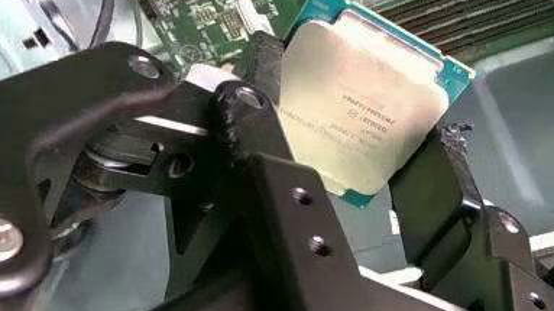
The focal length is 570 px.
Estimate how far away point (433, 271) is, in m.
0.125
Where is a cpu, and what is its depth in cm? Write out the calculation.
Pixel: (363, 104)
Opposite edges: (282, 61), (421, 142)
Size in the image = √((421 - 282)² + (142 - 61)²) = 161 px
Actual size ≈ 4.2 cm
Distance from the camera = focal length × actual size / size in the image = 570 × 4.2 / 161 = 14.9 cm
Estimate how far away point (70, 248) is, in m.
0.322
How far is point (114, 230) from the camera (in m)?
0.328
